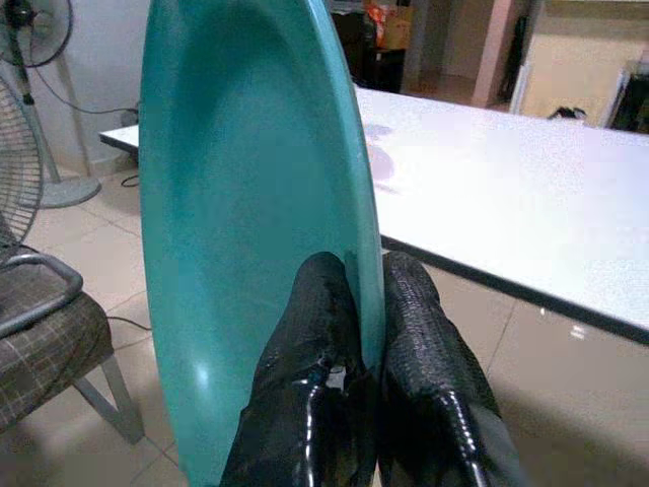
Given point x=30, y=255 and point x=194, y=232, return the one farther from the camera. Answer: Looks like point x=30, y=255.
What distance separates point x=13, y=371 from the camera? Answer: Around 23.7 inches.
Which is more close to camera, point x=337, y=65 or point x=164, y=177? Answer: The closer one is point x=337, y=65.
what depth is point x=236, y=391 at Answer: Close to 7.0 inches.
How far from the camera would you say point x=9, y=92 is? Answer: Approximately 25.0 inches.
